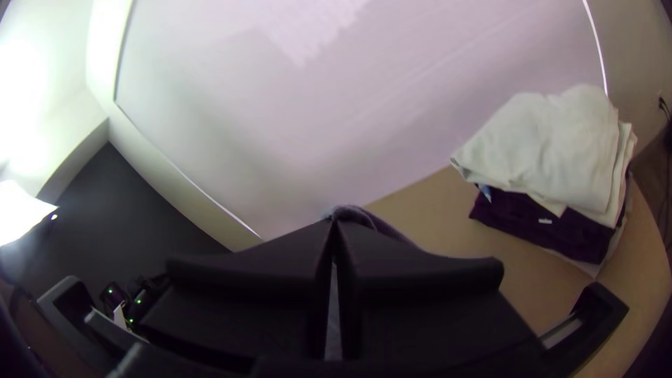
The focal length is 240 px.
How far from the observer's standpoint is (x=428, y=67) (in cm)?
58.9

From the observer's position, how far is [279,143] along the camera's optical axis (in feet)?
2.85

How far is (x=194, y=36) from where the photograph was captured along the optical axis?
0.65 metres

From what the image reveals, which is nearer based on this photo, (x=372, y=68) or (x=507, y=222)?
(x=507, y=222)

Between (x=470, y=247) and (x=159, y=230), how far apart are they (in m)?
1.85

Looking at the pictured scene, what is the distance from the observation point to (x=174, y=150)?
106.2 cm

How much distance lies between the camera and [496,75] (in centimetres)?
54.1

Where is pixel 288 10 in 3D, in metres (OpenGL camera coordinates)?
(-0.134, 0.416, -0.561)

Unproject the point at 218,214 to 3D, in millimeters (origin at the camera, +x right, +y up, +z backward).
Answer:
(-738, -338, -1355)

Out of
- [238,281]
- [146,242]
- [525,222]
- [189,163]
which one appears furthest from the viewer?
[146,242]

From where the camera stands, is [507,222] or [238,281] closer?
[238,281]

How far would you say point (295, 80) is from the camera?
70.0 cm

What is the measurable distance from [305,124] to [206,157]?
1.873 ft

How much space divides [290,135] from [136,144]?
1.15 m

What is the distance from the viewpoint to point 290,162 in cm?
91.9

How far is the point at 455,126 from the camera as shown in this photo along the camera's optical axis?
2.214 feet

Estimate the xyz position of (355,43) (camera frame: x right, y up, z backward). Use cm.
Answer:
(5.0, 31.7, -59.3)

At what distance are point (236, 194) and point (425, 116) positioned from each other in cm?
95.8

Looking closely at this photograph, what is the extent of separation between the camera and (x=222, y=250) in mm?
1687

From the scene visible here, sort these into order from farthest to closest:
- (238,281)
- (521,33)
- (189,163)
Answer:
(189,163), (521,33), (238,281)

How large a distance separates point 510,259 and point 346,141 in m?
0.60

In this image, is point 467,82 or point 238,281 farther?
point 467,82

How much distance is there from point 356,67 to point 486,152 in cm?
42.4
